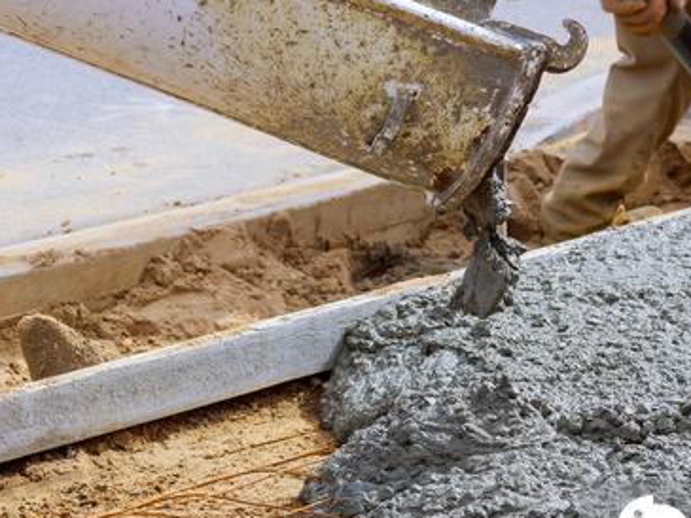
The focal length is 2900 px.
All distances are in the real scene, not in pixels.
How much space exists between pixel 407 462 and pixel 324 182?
383cm

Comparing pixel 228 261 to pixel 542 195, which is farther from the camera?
pixel 542 195

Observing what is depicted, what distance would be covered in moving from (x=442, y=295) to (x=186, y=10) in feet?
8.76

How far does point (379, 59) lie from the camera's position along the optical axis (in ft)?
22.5

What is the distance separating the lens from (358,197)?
11.1 meters

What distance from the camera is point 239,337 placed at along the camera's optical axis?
859 cm

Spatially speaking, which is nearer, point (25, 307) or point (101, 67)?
point (101, 67)

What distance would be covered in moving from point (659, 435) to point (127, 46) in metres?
1.81

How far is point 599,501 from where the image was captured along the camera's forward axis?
6.90 meters

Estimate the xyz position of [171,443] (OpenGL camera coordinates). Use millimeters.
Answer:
(-509, -539, -8475)

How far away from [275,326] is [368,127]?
188 cm

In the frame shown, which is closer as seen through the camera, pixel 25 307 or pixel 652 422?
pixel 652 422

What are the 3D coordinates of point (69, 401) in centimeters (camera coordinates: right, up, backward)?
(-75, -39, -788)

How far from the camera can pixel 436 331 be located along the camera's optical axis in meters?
8.81

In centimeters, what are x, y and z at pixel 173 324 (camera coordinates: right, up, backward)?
(-57, -22, -958)

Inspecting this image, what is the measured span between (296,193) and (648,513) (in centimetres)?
449

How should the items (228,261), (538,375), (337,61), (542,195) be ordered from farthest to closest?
(542,195) > (228,261) > (538,375) > (337,61)

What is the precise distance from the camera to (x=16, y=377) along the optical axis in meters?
8.85

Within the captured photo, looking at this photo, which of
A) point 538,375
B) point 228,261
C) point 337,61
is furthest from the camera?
point 228,261

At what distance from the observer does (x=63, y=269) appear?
31.4 feet

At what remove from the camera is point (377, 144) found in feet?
23.0

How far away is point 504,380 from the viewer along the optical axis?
25.9 ft

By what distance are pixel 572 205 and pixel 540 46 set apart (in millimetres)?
4201
